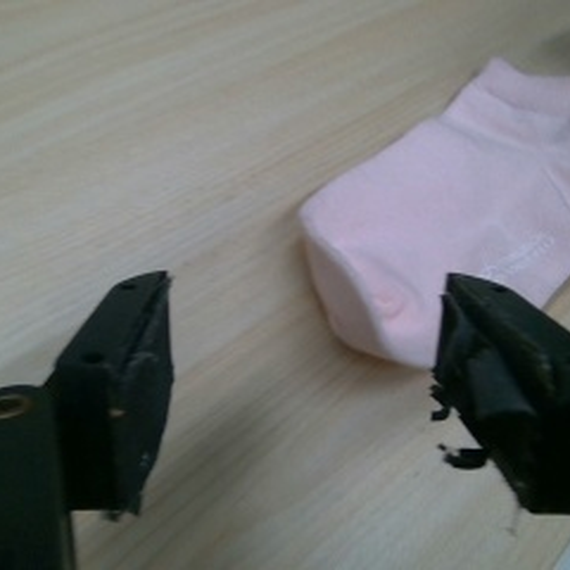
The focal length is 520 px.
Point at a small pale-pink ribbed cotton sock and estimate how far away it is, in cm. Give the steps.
Pixel: (499, 193)
Edge pixels: (417, 127), (546, 301)
Size in pixels = √((546 − 417)² + (301 − 127)²) = 217 px
Real size ≈ 7.9 cm
Depth = focal length × real size ÷ size in pixels = 520 × 7.9 ÷ 217 = 18.9 cm
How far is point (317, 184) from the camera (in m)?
0.184
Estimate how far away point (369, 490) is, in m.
0.140
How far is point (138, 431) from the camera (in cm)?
7.9
